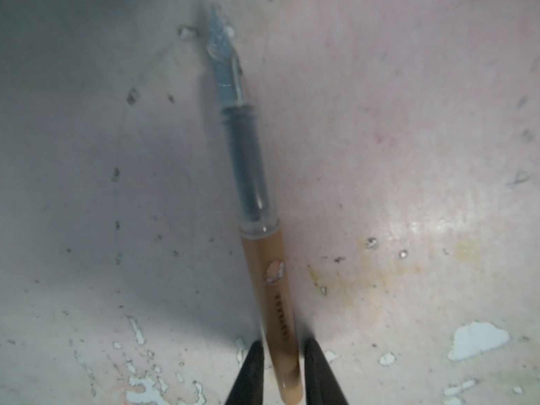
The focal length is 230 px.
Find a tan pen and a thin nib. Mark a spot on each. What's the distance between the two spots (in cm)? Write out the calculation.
Tan pen: at (260, 221), depth ≈ 6.8 cm
Thin nib: at (220, 49), depth ≈ 5.3 cm
Offset across the image ≈ 3.8 cm
Depth offset = 6.8 − 5.3 = 1.5 cm
Straight-line distance = √(offset across the image² + depth offset²) = √(3.8² + 1.5²) = 4.1 cm
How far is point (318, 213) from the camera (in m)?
0.069
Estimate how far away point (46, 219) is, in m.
0.079
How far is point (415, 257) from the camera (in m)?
0.072
